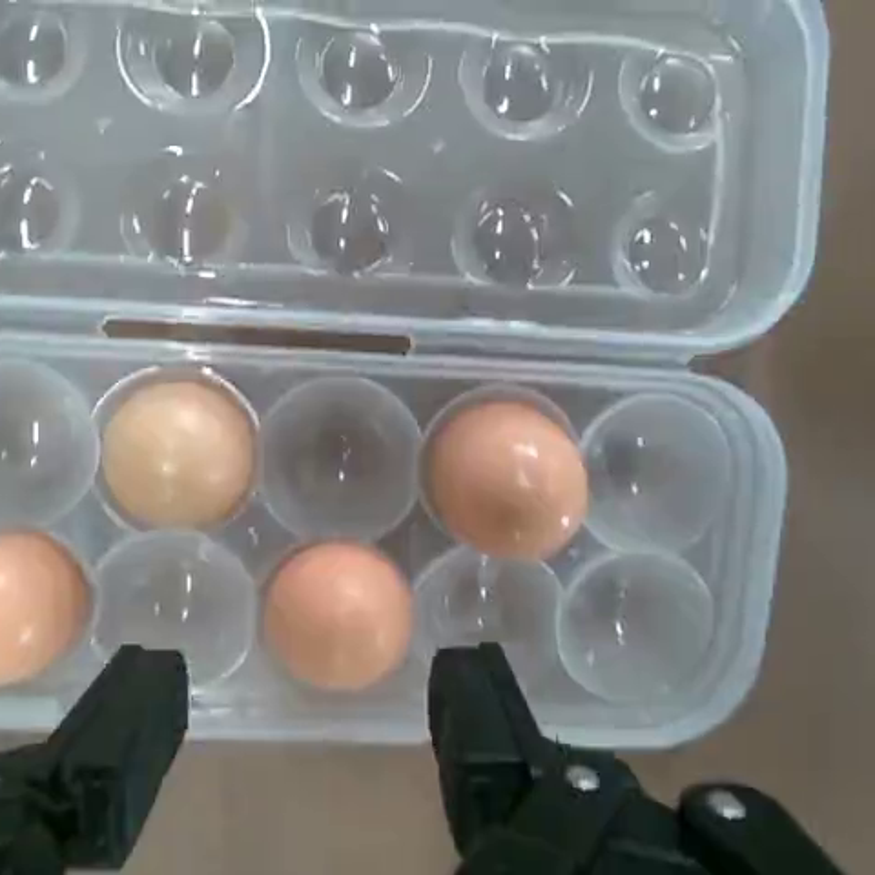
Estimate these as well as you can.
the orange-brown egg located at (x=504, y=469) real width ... 0.04 metres
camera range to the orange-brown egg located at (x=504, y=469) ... 0.19 metres
